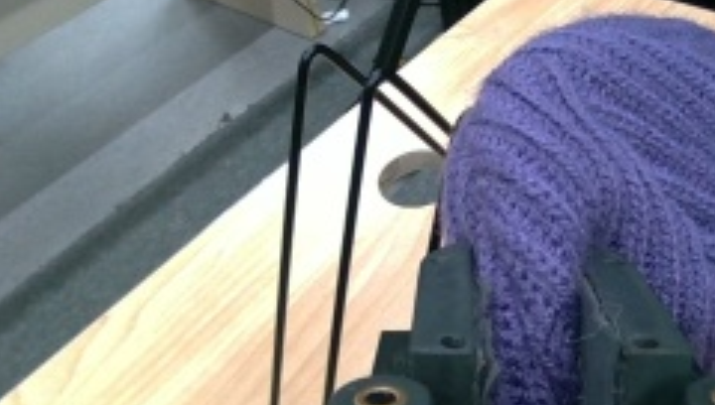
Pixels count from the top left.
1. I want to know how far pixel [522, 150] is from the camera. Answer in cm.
11.0 cm
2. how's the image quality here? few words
a bit soft, low-res
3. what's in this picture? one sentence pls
A purple ribbed knit item, likely a hat, sits between dark gripper jaws over a light wood tabletop with a round hole, next to a bent black wire frame, with grey floor behind.
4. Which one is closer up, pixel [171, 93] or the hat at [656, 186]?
The hat at [656, 186]
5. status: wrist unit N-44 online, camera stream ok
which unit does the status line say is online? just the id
N-44
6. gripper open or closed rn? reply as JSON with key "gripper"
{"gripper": "partly open"}
